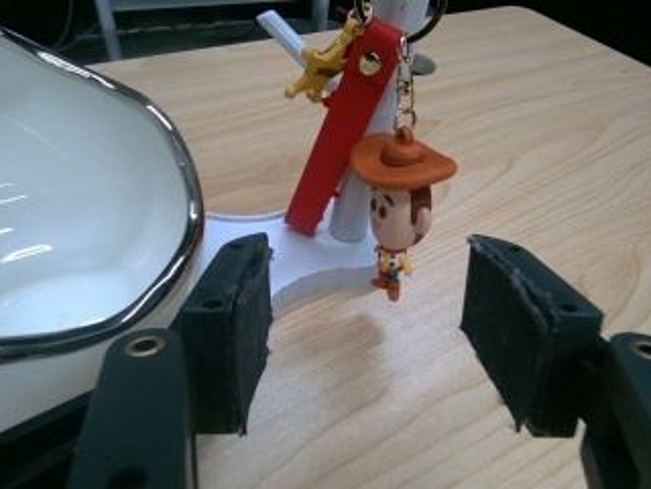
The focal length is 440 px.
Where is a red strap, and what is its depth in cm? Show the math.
Position in the image: (352, 102)
Endpoints: (325, 118), (362, 136)
Span in pixels = √((362 - 325)² + (136 - 118)²) = 41 px
True span ≈ 1.6 cm
Depth = focal length × true span / span in pixels = 440 × 1.6 / 41 = 17.2 cm
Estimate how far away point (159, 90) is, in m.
0.331
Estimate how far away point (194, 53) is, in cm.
37.6
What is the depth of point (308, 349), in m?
0.198
